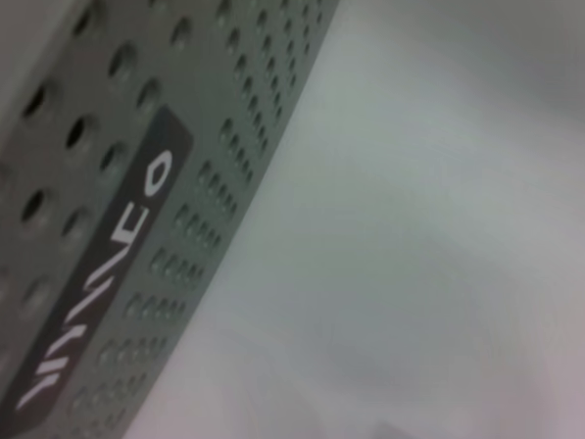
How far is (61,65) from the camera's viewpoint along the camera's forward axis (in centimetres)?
6.2

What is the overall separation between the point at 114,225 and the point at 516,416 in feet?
0.490

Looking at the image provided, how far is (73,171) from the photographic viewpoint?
7.4 cm

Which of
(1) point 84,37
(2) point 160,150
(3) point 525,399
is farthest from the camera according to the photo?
(3) point 525,399

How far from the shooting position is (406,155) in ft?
0.665

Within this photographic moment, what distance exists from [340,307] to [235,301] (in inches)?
1.36

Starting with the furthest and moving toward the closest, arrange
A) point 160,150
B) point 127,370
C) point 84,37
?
point 127,370 > point 160,150 > point 84,37

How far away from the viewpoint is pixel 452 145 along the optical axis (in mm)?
202

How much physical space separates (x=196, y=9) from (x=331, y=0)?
10.5cm

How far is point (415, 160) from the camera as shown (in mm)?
202

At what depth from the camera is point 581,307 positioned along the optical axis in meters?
0.193

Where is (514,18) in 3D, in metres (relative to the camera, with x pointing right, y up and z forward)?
(0.077, 0.070, 0.208)

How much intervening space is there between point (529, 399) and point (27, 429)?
5.88 inches

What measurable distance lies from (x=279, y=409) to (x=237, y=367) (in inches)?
0.73

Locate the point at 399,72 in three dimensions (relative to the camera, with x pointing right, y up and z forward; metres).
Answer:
(0.037, 0.051, 0.207)

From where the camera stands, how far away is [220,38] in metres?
0.101

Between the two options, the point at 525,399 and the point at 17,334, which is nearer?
the point at 17,334

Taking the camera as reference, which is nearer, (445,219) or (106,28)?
(106,28)

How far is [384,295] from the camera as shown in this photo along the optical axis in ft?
0.642

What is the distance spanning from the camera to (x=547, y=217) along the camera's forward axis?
0.198 metres

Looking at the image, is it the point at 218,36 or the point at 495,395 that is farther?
the point at 495,395

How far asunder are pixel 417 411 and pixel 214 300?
0.074 m

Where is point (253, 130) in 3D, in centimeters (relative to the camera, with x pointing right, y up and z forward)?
(-1.0, 2.2, 14.8)
